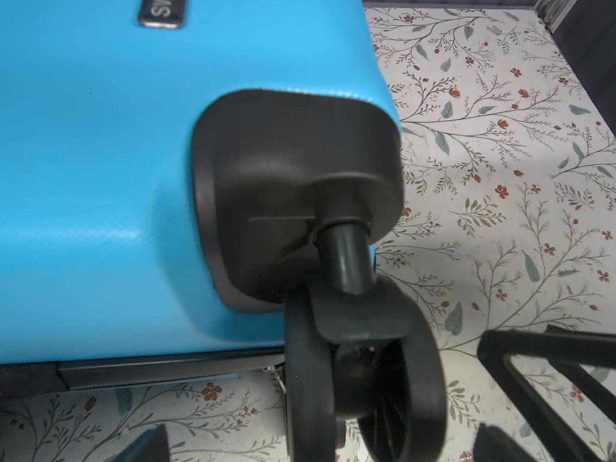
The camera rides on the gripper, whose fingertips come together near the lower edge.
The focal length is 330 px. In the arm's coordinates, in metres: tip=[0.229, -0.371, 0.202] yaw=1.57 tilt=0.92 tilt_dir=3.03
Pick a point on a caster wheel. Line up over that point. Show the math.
Caster wheel: at (308, 367)
Where the gripper would land: (317, 449)
Offset right in the picture ≈ -0.005 m
Offset up in the picture ≈ 0.019 m
Picture right, in the arm's axes = (cos(yaw), sin(yaw)) = (cos(1.57), sin(1.57)) = (0.001, 1.000)
Picture up, in the arm's axes = (-sin(yaw), cos(yaw)) = (-1.000, 0.001)
Move = offset right * picture right + offset up * picture up = -0.005 * (0.001, 1.000) + 0.019 * (-1.000, 0.001) = (-0.019, -0.005) m
Goal = tip + move = (0.229, -0.371) + (-0.019, -0.005) = (0.210, -0.376) m
Length of the move = sqrt((-0.019)^2 + (-0.005)^2) = 0.01965 m
Lined up to begin with (within 0.02 m)? 0.01965 < 0.02, so yes
